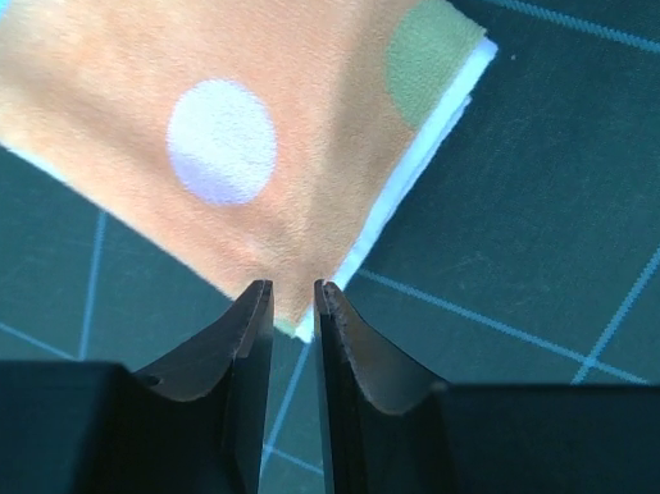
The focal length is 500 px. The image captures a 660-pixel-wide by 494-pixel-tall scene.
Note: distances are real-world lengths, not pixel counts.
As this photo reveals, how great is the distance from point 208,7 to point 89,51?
52 mm

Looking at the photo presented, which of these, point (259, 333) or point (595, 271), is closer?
point (259, 333)

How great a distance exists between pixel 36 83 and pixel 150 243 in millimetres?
80

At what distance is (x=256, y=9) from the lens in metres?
0.163

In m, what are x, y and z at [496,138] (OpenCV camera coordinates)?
(0.058, -0.038, 0.178)

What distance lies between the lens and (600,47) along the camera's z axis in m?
0.163

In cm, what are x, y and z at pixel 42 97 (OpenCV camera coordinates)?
(-11.2, -5.8, 18.7)

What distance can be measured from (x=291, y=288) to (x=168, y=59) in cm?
9.6

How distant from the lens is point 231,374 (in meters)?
0.080

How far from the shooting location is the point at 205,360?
0.086m

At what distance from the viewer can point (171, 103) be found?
18.2 cm

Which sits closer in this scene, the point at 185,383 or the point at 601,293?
the point at 185,383

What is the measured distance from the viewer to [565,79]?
0.168 m

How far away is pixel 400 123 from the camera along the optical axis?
0.521 feet

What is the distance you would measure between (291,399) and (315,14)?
0.167 meters

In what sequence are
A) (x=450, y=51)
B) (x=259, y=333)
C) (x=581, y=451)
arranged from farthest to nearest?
(x=450, y=51) > (x=259, y=333) > (x=581, y=451)

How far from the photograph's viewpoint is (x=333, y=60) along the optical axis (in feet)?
0.528

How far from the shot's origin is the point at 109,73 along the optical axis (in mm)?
182

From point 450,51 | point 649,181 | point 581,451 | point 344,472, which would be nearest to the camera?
point 581,451

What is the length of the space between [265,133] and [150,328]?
12.0 centimetres

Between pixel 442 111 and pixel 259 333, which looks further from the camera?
pixel 442 111

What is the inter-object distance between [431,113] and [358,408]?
113mm

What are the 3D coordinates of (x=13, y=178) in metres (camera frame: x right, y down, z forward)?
(-0.151, -0.033, 0.228)
